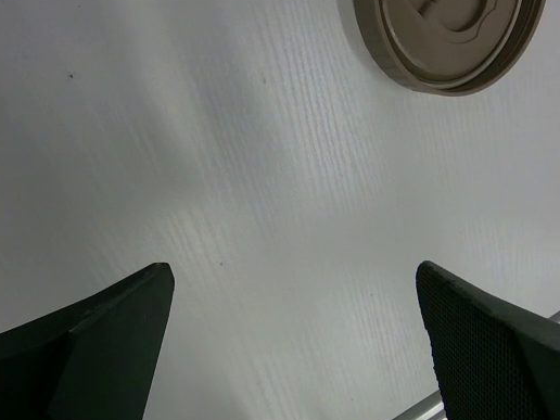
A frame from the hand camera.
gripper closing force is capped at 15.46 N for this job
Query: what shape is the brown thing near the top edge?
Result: it looks round, though part of it is cut off by the edge of the photo.
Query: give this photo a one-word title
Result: tabletop
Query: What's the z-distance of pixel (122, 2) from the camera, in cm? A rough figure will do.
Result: Relative to the camera, pixel (122, 2) sits at a depth of 18cm.
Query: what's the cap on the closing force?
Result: 15.46 N
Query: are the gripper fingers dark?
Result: yes, they're black
